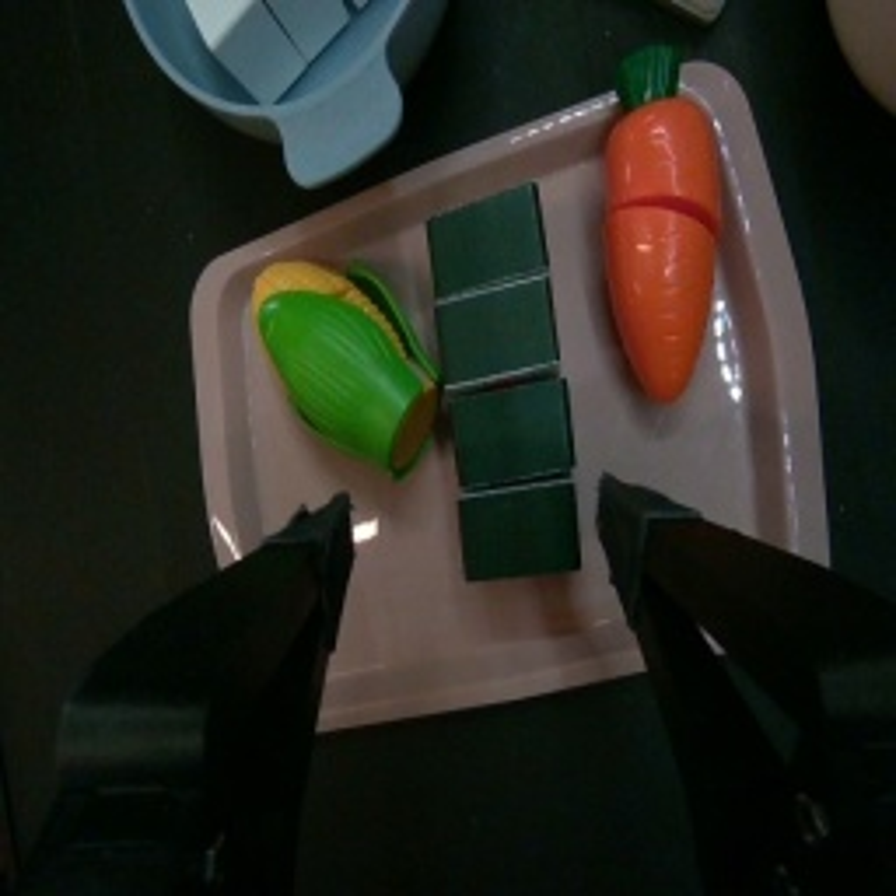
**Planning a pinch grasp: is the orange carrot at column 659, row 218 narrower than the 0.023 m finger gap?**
no

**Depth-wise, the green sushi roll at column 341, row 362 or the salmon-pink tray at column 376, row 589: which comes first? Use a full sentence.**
In the depth comparison of the green sushi roll at column 341, row 362 and the salmon-pink tray at column 376, row 589, the closer one is the green sushi roll.

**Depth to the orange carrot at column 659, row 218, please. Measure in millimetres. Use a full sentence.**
The orange carrot at column 659, row 218 has a depth from the camera of 169 mm.

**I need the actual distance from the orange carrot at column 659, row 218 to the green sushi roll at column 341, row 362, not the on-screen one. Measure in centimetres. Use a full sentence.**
Going straight from the orange carrot at column 659, row 218 to the green sushi roll at column 341, row 362 covers 10.6 cm.

